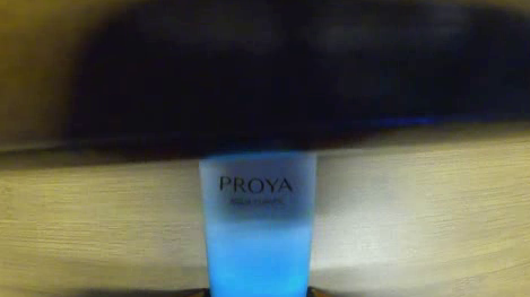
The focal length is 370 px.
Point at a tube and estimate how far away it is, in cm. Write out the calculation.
Pixel: (257, 264)
Edges: (209, 283), (309, 283)
Size in the image = 309 - 209 = 100 px
True size ≈ 3.1 cm
Depth = focal length × true size / size in the image = 370 × 3.1 / 100 = 11.5 cm
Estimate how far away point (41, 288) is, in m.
0.15
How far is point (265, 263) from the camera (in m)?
0.11
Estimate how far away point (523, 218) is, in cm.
14.9
